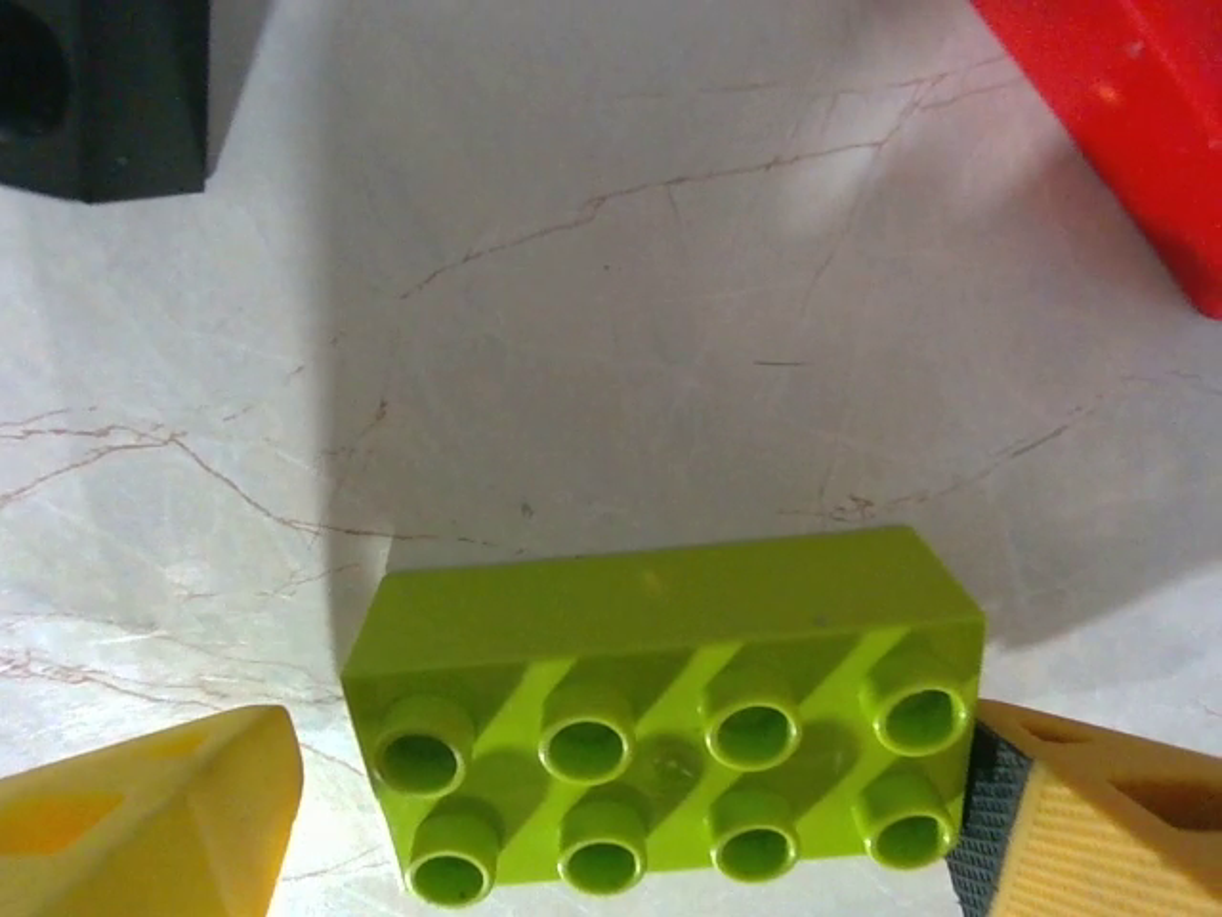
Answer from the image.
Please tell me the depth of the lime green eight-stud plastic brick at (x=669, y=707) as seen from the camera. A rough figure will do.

3 inches

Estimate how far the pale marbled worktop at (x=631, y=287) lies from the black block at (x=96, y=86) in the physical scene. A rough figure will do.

2 inches

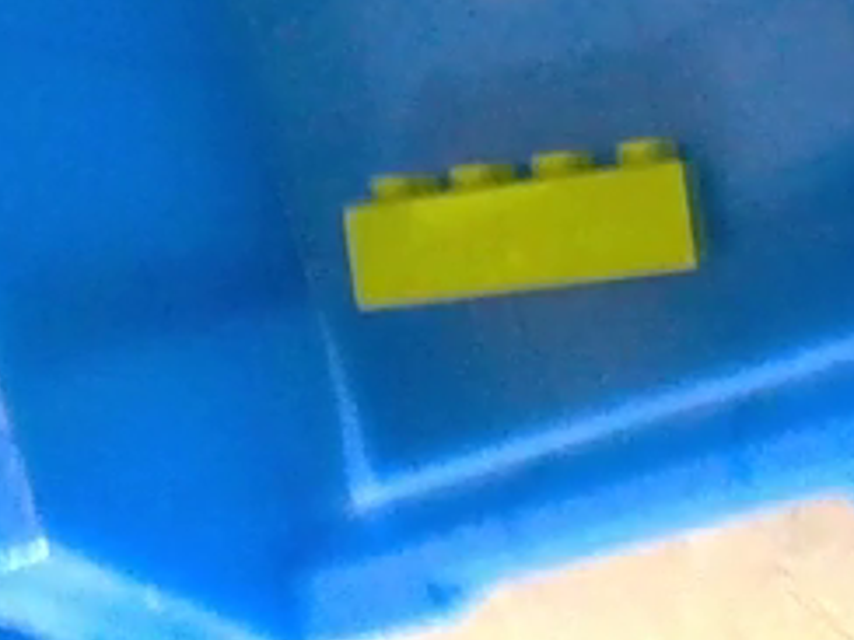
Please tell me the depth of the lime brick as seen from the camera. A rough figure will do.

10 inches

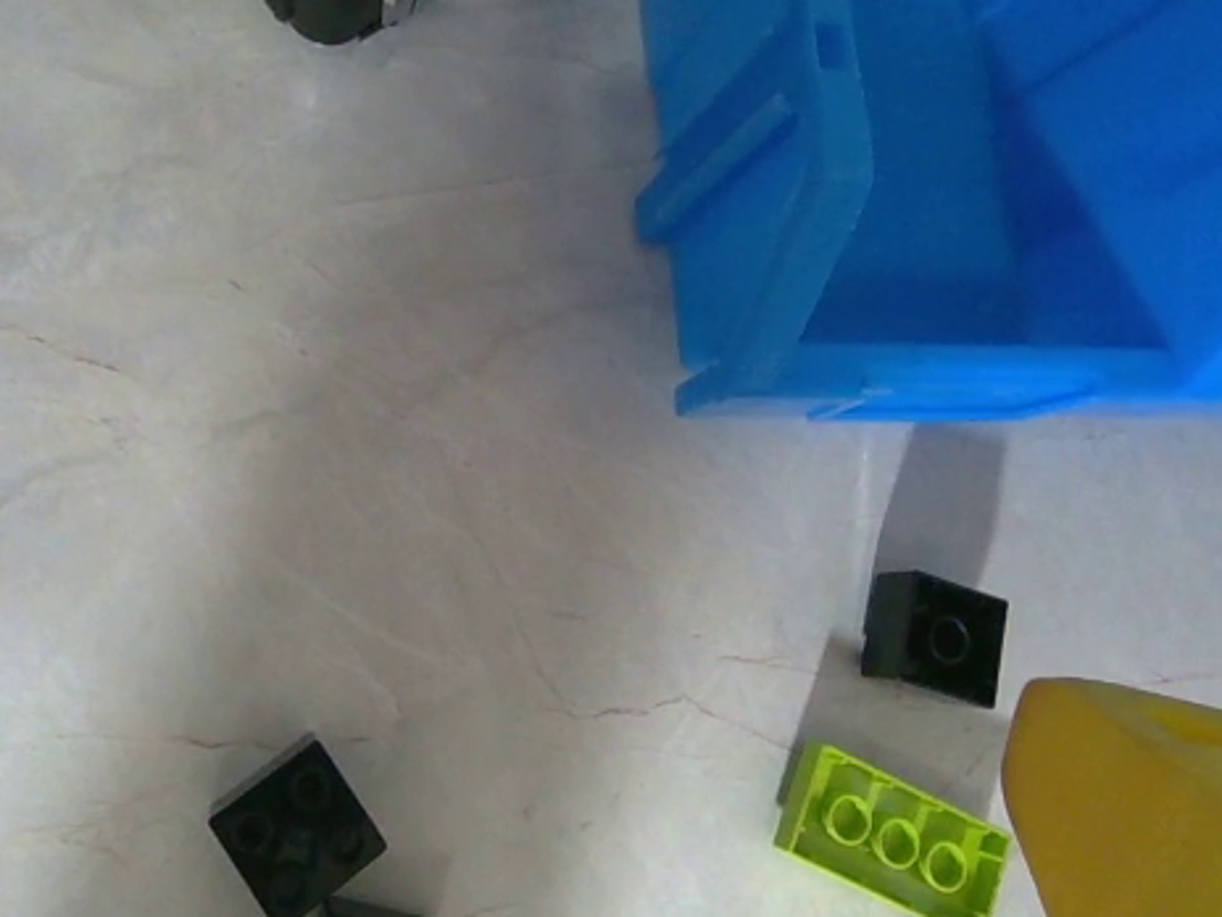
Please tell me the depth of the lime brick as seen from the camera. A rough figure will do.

11 inches

